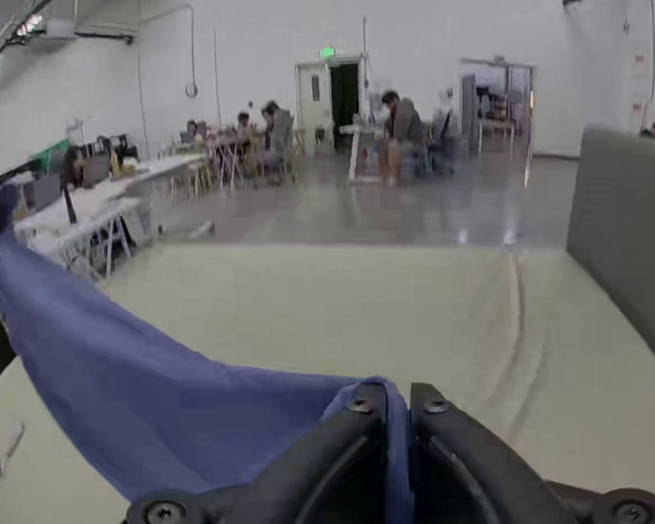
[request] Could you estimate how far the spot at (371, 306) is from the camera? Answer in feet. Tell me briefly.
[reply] Somewhere near 3.0 ft.
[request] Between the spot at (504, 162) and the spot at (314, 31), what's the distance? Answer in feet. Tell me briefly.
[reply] About 15.7 ft.
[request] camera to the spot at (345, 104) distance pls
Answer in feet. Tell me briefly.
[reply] Roughly 20.8 ft from the viewpoint.
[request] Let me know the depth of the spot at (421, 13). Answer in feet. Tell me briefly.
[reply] 16.3 ft.
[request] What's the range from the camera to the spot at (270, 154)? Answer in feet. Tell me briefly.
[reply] I'd say 14.4 ft.
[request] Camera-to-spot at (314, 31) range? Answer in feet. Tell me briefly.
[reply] Looks like 18.3 ft.
